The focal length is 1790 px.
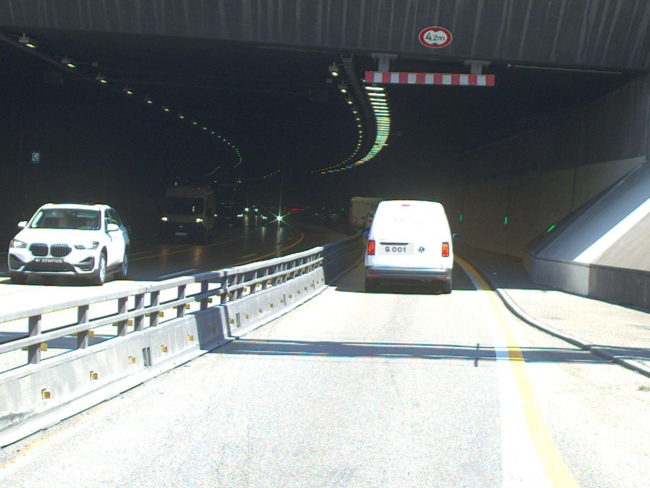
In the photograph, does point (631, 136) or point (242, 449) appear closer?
point (242, 449)

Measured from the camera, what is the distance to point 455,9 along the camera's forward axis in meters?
39.3

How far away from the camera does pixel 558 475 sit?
36.7 ft

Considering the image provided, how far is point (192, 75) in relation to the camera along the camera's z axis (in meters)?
50.4

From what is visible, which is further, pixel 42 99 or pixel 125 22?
pixel 42 99

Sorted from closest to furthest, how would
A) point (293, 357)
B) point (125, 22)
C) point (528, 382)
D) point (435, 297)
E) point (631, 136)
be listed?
point (528, 382), point (293, 357), point (435, 297), point (125, 22), point (631, 136)

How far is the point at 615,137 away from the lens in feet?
157

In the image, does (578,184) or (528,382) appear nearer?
(528,382)

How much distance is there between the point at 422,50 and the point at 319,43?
2.34m

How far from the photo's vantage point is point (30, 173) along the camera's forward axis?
73259 millimetres

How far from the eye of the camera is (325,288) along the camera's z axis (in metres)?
33.4

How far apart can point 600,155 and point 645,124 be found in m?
7.30

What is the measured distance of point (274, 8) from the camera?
39568mm

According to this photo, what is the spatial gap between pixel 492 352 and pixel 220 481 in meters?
11.5

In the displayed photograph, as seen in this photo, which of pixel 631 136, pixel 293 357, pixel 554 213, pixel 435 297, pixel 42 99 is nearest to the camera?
pixel 293 357

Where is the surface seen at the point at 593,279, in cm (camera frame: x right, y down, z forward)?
(548, 73, 3661)

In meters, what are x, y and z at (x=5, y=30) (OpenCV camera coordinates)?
(-7.38, -4.89, 41.35)

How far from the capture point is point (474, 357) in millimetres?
20742

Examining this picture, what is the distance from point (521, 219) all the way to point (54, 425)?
5934cm

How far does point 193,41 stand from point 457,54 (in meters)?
6.01

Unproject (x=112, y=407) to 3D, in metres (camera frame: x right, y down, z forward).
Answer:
(-1.68, 1.28, 14.14)

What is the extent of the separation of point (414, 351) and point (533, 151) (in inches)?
1890

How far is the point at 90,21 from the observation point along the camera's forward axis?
40.5m
